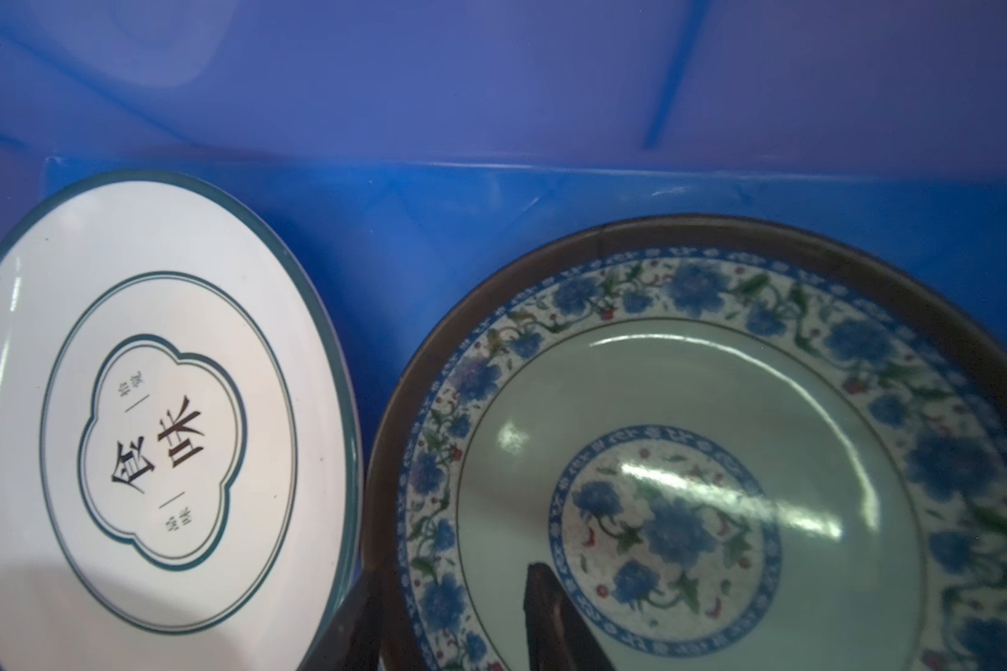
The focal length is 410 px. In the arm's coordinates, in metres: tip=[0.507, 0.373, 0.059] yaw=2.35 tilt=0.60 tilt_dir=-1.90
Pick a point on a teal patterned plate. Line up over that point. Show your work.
Teal patterned plate: pixel (711, 419)
Where the gripper would land: (472, 547)
Gap right in the picture: about 0.061 m
Gap up in the picture: about 0.036 m
Picture right, in the arm's axes = (cos(yaw), sin(yaw)) = (cos(2.35), sin(2.35)) = (-0.703, 0.711)
Picture up, in the arm's axes = (-sin(yaw), cos(yaw)) = (-0.711, -0.703)
Move = gap right * picture right + gap up * picture up = 0.061 * (-0.703, 0.711) + 0.036 * (-0.711, -0.703) = (-0.068, 0.018) m
New position = tip + move = (0.507, 0.373) + (-0.068, 0.018) = (0.439, 0.391) m
Length of the move = sqrt((-0.068)^2 + 0.018^2) = 0.070 m
Already lined up (within 0.02 m)? 0.070 >= 0.02, so no
